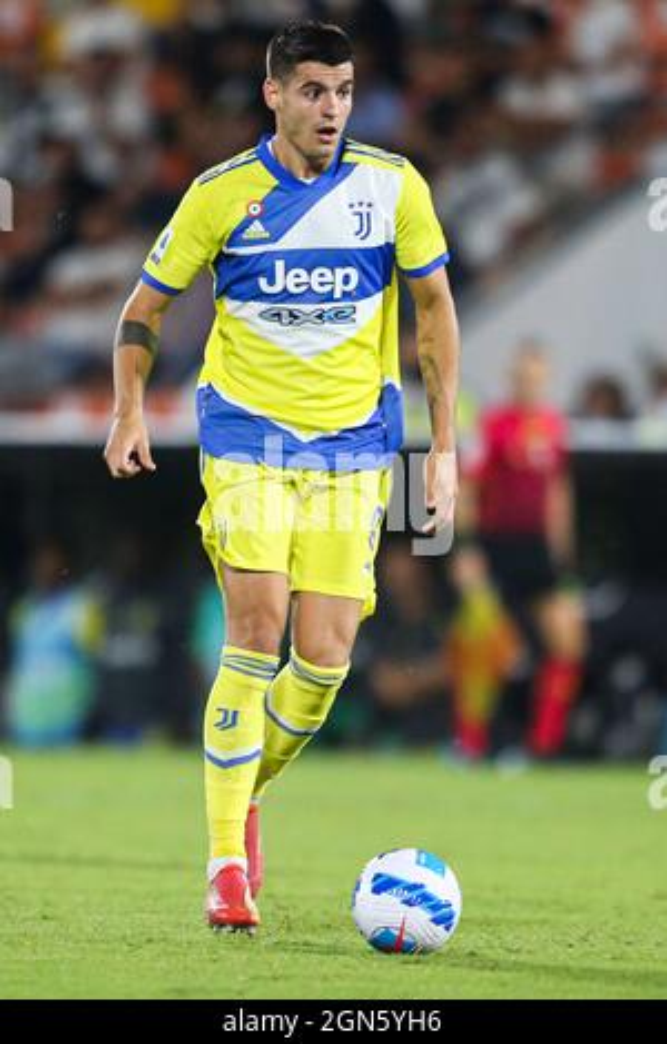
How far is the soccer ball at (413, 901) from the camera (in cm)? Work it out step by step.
Edges: (351, 903), (462, 903)
Real size ≈ 28.1 cm
Apparent size = 462 - 351 = 111 px
Focal length ≈ 2320 px
Depth = focal length × real size / apparent size = 2320 × 28.1 / 111 = 587.3 cm
